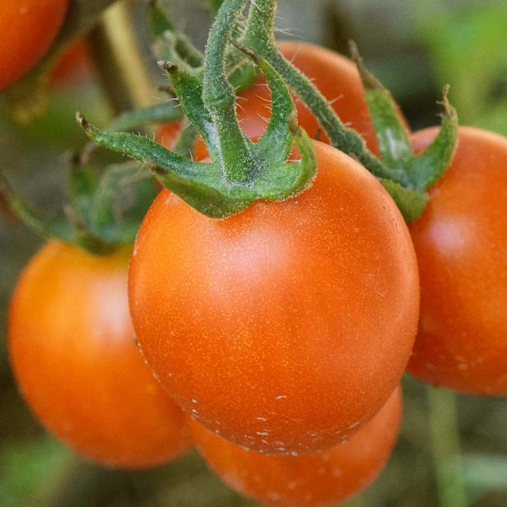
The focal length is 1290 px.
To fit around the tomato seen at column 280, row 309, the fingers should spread 3 cm.
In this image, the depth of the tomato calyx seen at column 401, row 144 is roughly 18 cm.
